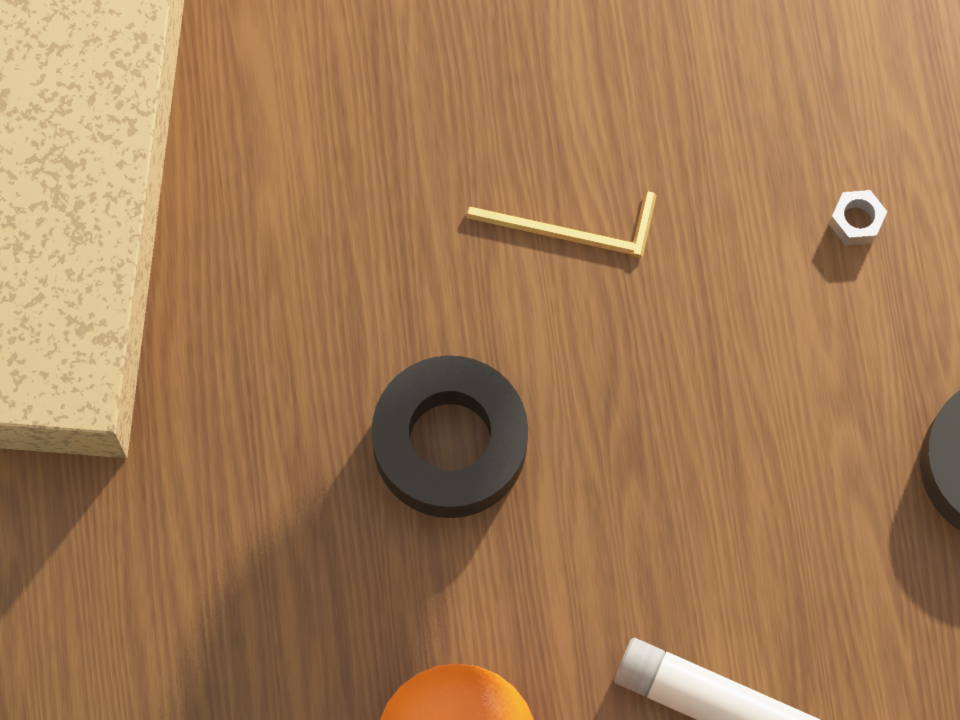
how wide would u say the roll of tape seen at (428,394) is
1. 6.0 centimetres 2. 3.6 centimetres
1. 6.0 centimetres

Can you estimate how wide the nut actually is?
1.9 centimetres.

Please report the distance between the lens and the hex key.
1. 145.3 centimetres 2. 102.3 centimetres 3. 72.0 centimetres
2. 102.3 centimetres

